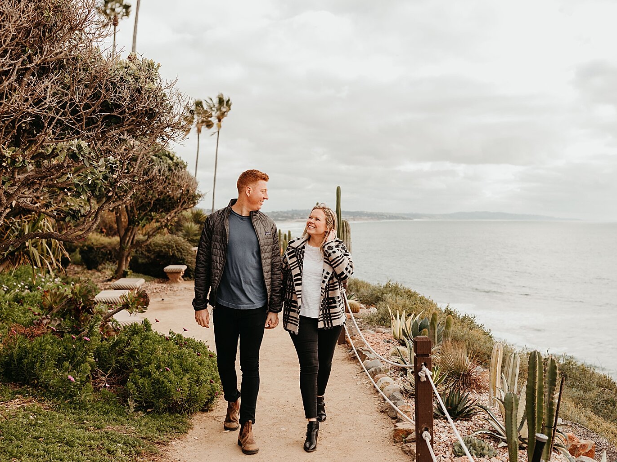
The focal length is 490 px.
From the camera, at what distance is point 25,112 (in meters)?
4.29

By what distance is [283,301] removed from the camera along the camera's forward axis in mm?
4218

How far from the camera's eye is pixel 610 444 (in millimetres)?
6130

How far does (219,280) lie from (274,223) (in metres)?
0.65

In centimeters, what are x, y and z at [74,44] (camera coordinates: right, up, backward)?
(-226, 180, -475)

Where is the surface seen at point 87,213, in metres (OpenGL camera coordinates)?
(-2.77, 0.22, -6.17)

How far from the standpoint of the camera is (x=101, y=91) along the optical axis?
4794 mm

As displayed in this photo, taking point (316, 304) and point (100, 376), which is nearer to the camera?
point (316, 304)

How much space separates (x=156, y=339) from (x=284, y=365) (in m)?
2.21

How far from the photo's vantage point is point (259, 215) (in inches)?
158

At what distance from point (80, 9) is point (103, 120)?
1.10 m

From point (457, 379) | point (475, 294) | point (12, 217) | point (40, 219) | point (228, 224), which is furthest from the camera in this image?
point (475, 294)

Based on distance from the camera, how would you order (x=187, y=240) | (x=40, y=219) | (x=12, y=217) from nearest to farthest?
1. (x=12, y=217)
2. (x=40, y=219)
3. (x=187, y=240)

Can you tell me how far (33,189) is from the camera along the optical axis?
5297 mm

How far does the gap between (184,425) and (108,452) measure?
892 mm

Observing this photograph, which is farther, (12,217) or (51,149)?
(12,217)

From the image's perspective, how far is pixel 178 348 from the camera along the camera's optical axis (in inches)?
217

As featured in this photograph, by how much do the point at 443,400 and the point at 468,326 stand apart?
681 cm

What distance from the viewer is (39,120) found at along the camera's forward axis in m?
4.81

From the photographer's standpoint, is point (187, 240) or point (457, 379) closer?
point (457, 379)

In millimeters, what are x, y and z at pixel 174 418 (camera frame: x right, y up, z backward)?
(-1289, -1809, -4746)

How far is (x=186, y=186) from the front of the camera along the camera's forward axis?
14.6m

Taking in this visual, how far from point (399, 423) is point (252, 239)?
2420 millimetres
